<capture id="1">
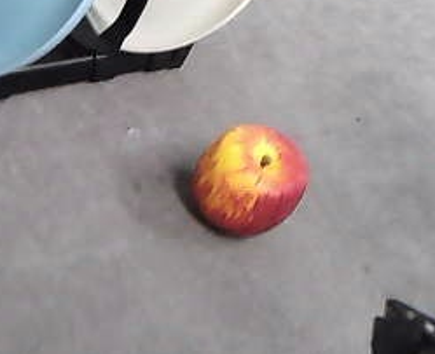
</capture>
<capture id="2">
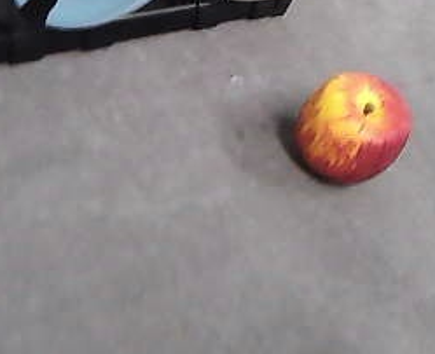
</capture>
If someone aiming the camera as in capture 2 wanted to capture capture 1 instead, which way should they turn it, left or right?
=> right
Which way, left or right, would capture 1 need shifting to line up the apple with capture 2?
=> right
